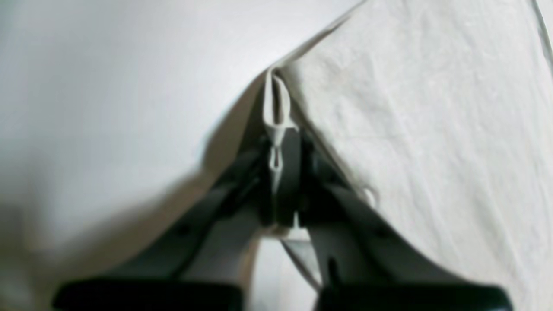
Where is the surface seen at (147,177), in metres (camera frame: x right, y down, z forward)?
(-0.066, 0.010, 0.116)

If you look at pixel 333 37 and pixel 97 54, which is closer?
pixel 97 54

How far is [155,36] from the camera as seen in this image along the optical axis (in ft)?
0.382

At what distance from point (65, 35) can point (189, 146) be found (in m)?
0.072

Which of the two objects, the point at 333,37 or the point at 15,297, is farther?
the point at 333,37

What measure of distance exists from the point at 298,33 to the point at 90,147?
12.9cm

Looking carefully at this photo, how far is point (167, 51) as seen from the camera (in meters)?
0.119

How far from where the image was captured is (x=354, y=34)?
0.153 meters

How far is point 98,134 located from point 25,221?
0.151 feet

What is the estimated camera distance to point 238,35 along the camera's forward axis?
5.21 inches

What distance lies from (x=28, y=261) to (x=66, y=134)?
0.056 m

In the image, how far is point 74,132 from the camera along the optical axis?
105 mm

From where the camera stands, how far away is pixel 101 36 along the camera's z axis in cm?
10.8

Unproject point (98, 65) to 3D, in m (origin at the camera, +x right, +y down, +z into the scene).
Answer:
(-0.085, -0.043, 0.108)

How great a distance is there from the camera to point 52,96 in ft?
0.333

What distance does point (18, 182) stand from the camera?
0.316ft

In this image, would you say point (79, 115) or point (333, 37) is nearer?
point (79, 115)

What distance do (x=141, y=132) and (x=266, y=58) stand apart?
7.9 cm

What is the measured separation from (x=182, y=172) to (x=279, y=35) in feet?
0.321

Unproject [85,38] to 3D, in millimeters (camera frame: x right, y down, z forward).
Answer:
(-89, -55, 106)

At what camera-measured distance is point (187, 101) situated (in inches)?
4.84
